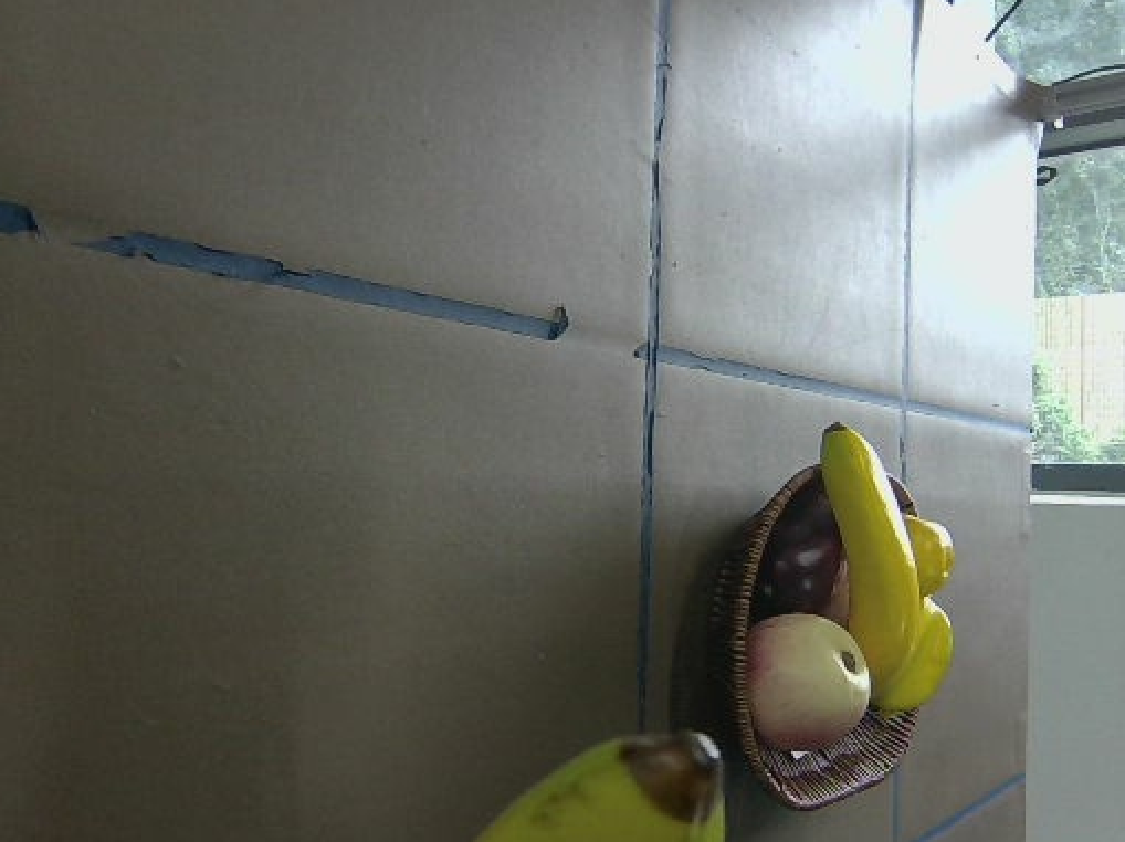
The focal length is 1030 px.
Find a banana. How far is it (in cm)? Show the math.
Position in the image: (885, 597)
Opposite edges: (853, 429), (895, 670)
Span in pixels = √((895 − 853)² + (670 − 429)²) = 245 px
Physical span ≈ 15.8 cm
Distance from the camera = focal length × physical span / span in pixels = 1030 × 15.8 / 245 = 66.4 cm
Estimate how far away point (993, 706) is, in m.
1.097
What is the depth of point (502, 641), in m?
0.516
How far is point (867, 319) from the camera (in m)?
0.852
